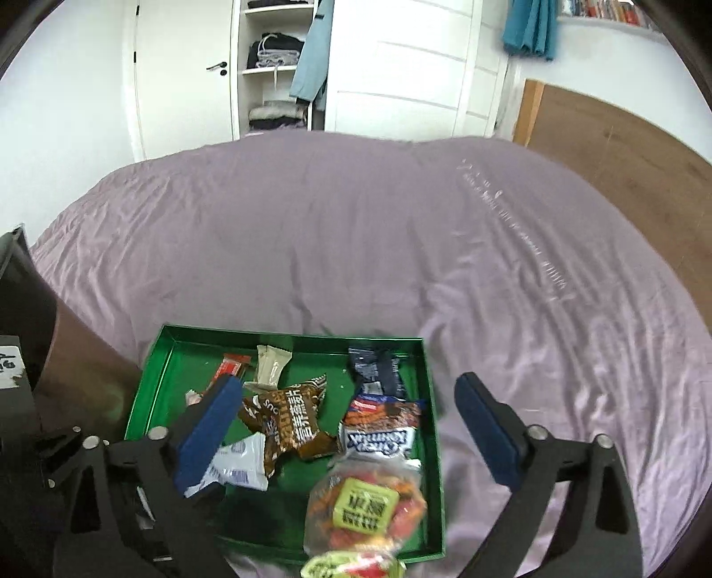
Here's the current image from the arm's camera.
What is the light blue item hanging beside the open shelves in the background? It appears to be a light blue garment with a long sleeve.
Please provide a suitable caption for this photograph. A robotic gripper is positioned over a green tray of packaged snacks on a bed with a purple sheet.
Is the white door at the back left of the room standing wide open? No, the white door at the back left is closed.
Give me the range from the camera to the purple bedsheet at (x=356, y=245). 40.1 centimeters
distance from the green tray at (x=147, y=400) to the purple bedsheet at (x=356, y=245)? 34.6 centimeters
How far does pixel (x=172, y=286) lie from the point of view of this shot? 32.7 centimeters
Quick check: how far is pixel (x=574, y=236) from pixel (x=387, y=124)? 108.2 centimeters
